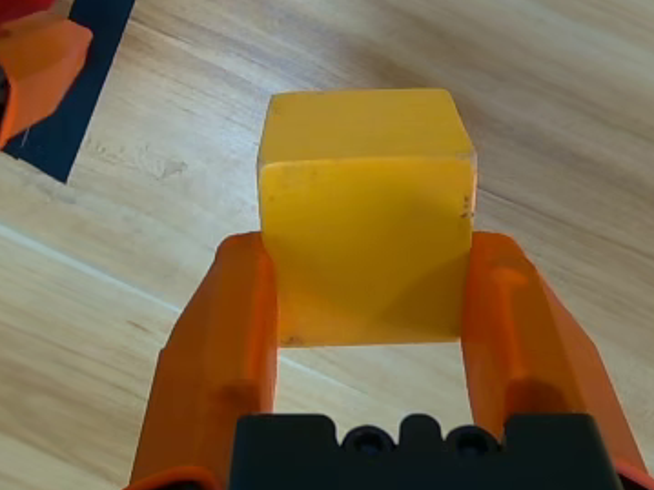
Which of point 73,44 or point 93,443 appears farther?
point 93,443

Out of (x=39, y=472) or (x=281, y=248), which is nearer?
(x=281, y=248)

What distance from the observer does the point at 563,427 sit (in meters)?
0.082

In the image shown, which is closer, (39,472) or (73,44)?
(73,44)

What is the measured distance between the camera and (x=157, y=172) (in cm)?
26.6

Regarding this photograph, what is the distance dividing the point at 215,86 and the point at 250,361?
166mm

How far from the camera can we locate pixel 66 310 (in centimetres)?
28.9

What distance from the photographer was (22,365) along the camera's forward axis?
300 mm

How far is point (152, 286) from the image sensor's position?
283 millimetres

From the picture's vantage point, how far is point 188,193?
0.881 ft

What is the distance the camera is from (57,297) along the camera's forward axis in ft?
0.944

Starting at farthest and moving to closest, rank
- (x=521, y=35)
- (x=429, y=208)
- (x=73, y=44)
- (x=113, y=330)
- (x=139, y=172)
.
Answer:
(x=113, y=330) → (x=139, y=172) → (x=521, y=35) → (x=73, y=44) → (x=429, y=208)

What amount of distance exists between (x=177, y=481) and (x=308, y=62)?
0.601 feet

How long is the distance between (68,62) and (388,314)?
0.134 m

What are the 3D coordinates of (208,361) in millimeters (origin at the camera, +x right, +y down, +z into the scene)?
(-18, 17, 108)

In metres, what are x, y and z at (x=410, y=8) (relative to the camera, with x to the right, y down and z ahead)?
(0.028, -0.080, 0.239)

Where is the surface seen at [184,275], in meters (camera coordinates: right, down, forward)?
(-0.055, 0.012, 0.280)

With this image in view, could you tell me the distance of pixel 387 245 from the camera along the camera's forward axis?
0.134 metres

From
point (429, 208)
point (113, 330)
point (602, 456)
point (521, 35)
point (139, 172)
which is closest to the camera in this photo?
point (602, 456)

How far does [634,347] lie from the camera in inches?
10.78

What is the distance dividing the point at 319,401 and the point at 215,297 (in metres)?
0.181
